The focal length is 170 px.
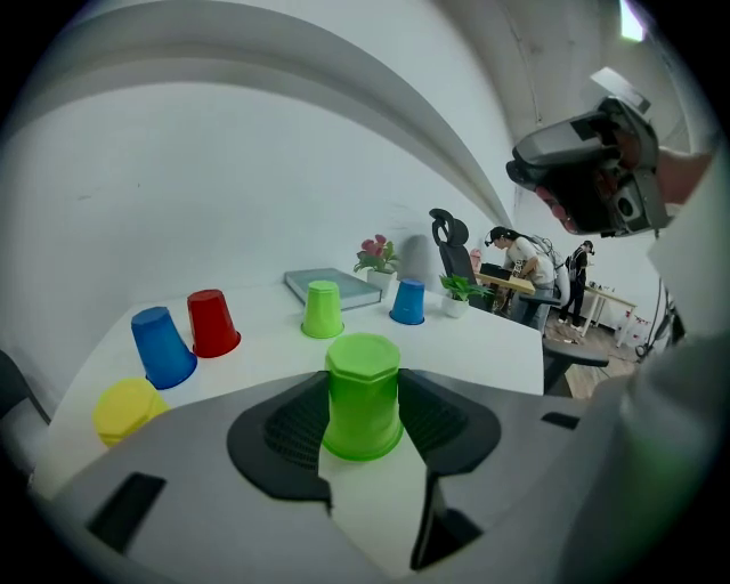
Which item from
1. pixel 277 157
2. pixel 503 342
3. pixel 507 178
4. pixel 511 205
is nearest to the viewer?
pixel 503 342

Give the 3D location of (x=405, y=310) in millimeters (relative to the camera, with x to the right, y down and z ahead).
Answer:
(79, 41, 317)

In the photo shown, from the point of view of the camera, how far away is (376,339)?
4.50 inches

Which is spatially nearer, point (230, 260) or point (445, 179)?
point (230, 260)

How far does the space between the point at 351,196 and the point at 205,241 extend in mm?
465

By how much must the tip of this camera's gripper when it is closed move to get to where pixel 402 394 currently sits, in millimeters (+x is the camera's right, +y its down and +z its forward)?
(14, 8, -20)

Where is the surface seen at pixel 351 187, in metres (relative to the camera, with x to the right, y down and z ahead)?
(-0.040, -0.353, 0.548)

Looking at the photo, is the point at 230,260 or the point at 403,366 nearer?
the point at 403,366

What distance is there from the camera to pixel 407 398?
83 millimetres

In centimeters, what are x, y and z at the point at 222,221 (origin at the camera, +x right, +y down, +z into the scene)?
(-35.0, -16.7, 34.3)

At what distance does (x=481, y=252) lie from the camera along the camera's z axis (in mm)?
1872

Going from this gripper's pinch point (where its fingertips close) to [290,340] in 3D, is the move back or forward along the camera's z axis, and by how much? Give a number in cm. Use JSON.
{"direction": "forward", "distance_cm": 13.2}

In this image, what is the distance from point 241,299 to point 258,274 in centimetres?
11.0

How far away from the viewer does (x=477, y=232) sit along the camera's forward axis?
1.56 m

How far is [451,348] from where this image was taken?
0.25 m

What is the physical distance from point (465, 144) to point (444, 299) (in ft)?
3.12

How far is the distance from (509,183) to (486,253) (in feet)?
3.85

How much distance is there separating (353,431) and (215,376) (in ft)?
0.58

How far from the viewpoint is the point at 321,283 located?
266 mm

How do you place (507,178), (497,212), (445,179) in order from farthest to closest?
(497,212), (507,178), (445,179)

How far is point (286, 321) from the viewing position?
29.4cm

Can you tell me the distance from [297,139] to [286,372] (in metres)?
0.57

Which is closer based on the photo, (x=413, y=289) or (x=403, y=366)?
(x=403, y=366)

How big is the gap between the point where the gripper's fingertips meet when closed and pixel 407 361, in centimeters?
13.4

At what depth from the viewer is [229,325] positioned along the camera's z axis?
20.2 cm

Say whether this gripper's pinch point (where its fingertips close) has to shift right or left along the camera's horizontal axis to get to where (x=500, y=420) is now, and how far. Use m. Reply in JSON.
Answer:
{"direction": "right", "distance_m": 0.036}

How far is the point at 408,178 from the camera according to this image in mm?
711
